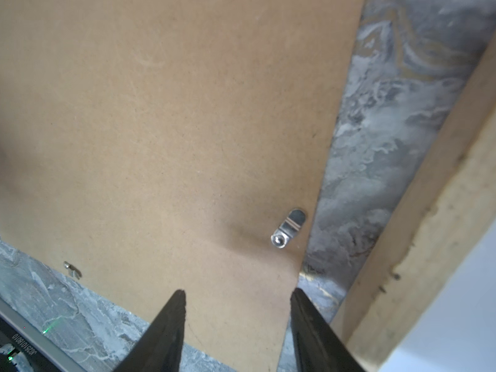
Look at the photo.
Report the depth value at the backing board at (147, 129). I need it in inches. Answer: 4.6 inches
Work out how far left or right the backing board at (147, 129) is from the claw. I need it in inches. Answer: 1.9 inches left
